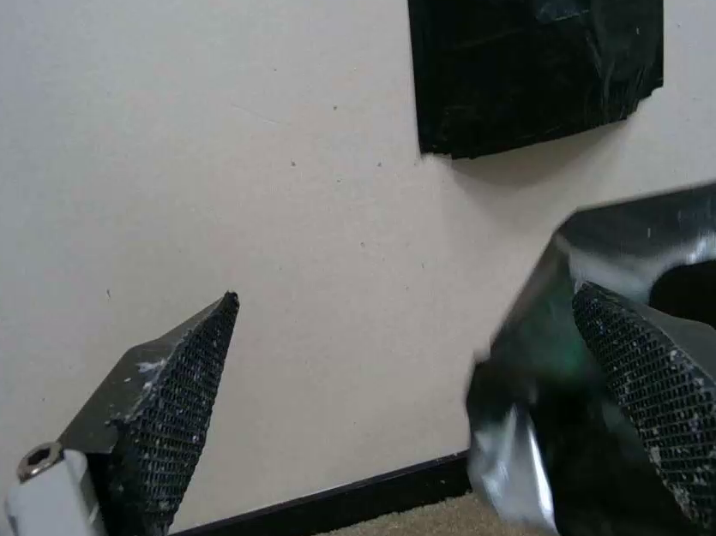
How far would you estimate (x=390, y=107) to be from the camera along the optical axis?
51.0 cm

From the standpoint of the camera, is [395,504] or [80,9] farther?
[395,504]

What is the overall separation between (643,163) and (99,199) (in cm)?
69.7

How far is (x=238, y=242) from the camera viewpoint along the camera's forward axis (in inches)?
21.19

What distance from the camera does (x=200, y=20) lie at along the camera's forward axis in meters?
0.473

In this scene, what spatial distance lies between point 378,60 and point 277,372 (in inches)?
13.22

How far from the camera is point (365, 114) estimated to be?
511 millimetres

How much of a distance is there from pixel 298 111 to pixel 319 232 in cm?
11.5

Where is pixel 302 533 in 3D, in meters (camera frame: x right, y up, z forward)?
(-0.086, -0.308, 0.648)

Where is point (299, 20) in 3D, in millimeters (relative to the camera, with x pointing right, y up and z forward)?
(-67, 213, 480)

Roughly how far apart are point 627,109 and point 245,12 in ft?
1.543

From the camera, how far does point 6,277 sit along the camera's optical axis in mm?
525

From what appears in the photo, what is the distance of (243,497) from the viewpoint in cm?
62.7

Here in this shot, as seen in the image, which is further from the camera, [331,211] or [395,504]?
[395,504]

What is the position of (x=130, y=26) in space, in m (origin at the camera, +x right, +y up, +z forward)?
(-0.253, 0.202, 0.470)

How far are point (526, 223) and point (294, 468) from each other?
42.3 centimetres

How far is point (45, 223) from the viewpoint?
1.687 feet

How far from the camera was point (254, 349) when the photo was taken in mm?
574

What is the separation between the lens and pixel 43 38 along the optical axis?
1.531 ft

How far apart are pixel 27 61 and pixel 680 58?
77.6 centimetres
